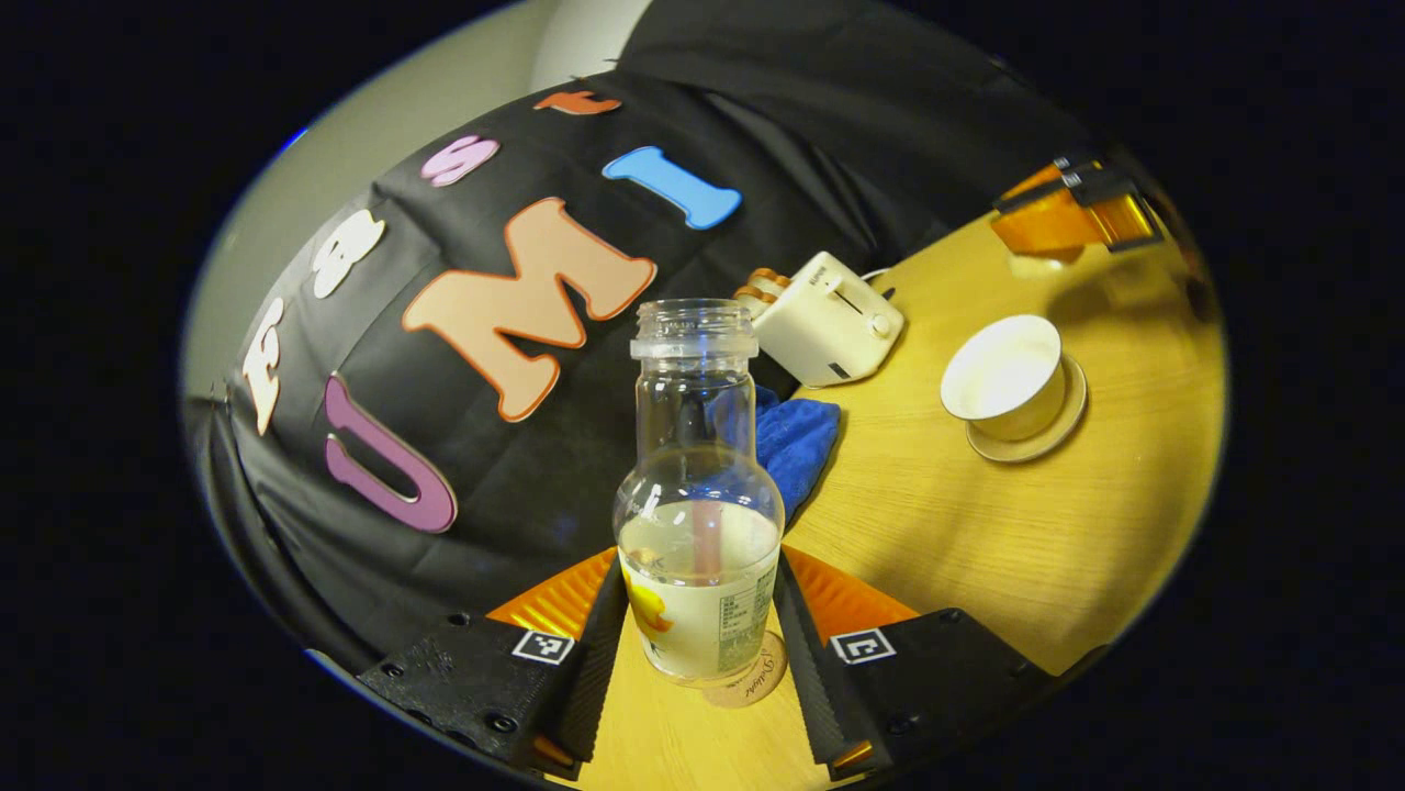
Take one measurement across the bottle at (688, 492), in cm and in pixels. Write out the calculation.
Actual size ≈ 5.2 cm
Edges: (617, 492), (778, 492)
Size in the image = 778 - 617 = 161 px
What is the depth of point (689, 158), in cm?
56.9
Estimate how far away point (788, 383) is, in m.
0.58
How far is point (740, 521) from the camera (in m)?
0.10
